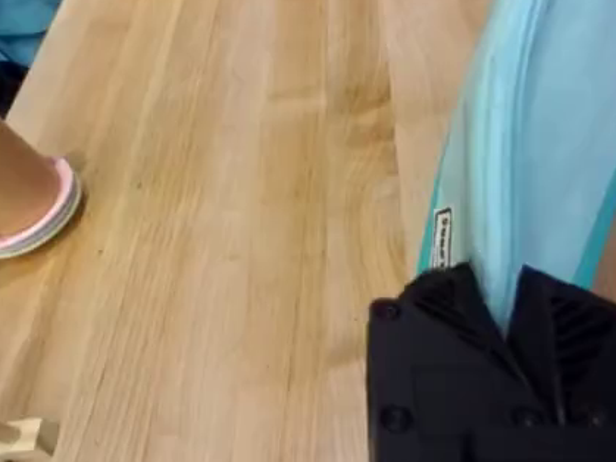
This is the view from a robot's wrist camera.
Depth comparison of the spot at pixel [190, 174] and the spot at pixel [578, 383]: the farther is the spot at pixel [190, 174].
The distance from the camera to the spot at pixel [197, 18] is 0.484 m.
The 3D distance between the spot at pixel [197, 18] and the spot at pixel [482, 96] comes to 0.378 m.
As far as I can tell, the spot at pixel [200, 372] is 0.286 m from the camera.
Measured from the camera, the spot at pixel [375, 347] is 0.126 m away.
The distance between the lens and the spot at pixel [541, 449] is 0.088 m.
The distance between the lens and the spot at pixel [482, 96] is 0.169 m.
